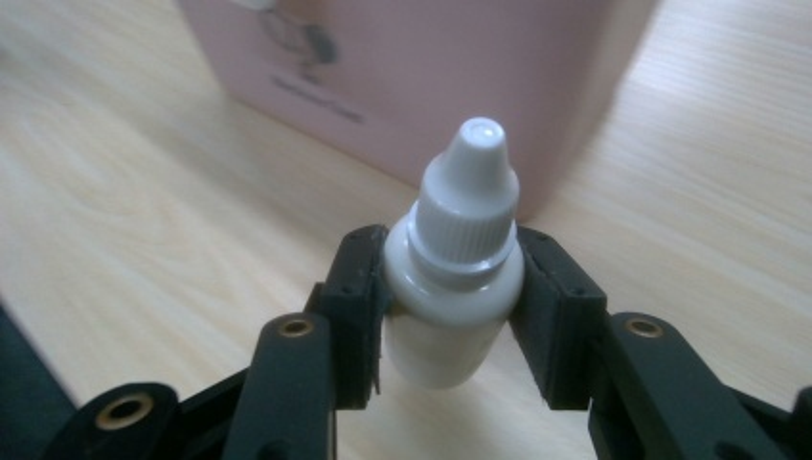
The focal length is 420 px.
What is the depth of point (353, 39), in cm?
14.5
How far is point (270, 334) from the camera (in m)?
0.066
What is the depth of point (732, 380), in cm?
14.5
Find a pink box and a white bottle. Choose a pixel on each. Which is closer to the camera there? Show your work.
Pink box: pixel (374, 71), depth ≈ 15.1 cm
White bottle: pixel (452, 252), depth ≈ 7.3 cm
Compare the depths: 7.3 < 15.1
Closer: white bottle
